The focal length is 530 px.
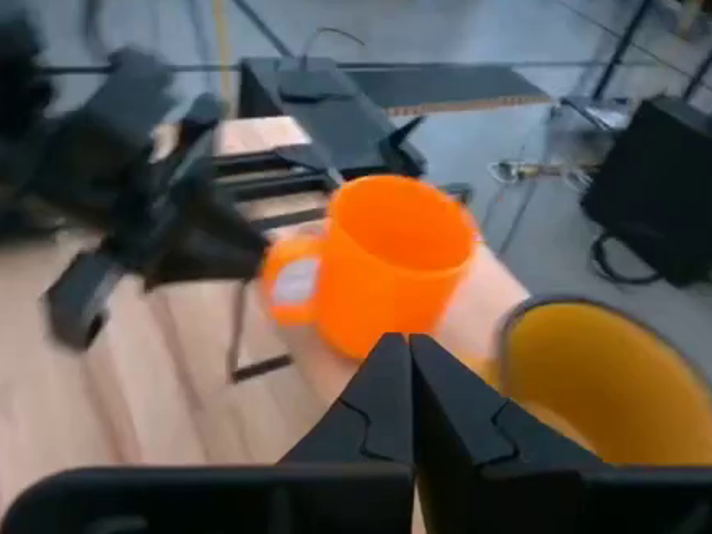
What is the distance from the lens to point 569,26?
4.522 m

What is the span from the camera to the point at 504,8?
4.491 meters

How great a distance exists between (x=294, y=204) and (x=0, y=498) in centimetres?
42.2

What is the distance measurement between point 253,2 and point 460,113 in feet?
4.918

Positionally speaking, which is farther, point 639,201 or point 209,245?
point 639,201

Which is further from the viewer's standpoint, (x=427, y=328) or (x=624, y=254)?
(x=624, y=254)

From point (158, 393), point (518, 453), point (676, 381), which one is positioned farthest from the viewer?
point (158, 393)

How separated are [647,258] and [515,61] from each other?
1972 mm

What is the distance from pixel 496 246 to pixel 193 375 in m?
1.754

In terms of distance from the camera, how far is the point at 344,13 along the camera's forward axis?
353.6 cm

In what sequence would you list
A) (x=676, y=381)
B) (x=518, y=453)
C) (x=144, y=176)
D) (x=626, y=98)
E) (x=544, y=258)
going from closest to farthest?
(x=518, y=453) < (x=676, y=381) < (x=144, y=176) < (x=544, y=258) < (x=626, y=98)

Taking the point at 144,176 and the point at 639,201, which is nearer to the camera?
the point at 144,176

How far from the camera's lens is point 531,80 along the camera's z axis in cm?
347.6

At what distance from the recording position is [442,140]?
263.6 cm

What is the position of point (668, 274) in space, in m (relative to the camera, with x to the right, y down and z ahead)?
(1.327, 0.031, 2.213)

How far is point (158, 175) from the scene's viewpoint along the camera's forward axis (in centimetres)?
30.9

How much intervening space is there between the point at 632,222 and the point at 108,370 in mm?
2302

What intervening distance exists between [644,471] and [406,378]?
0.048 meters

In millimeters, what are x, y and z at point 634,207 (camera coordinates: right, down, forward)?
(1190, -254, 2231)

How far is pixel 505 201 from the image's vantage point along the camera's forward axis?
2333 mm

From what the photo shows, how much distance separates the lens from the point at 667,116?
2.060 metres

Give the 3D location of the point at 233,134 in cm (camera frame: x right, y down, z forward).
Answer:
(-16.8, -18.3, 73.1)

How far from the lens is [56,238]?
0.543 m
